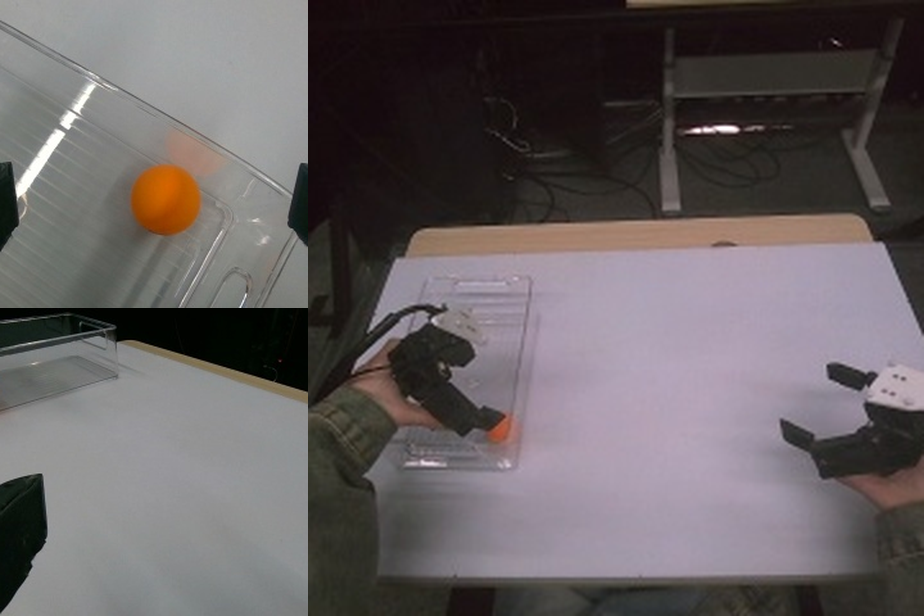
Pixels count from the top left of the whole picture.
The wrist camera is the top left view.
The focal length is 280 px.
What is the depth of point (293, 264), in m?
0.185
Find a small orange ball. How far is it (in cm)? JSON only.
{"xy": [166, 198], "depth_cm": 14.9}
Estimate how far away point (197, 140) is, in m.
0.200
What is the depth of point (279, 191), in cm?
19.3
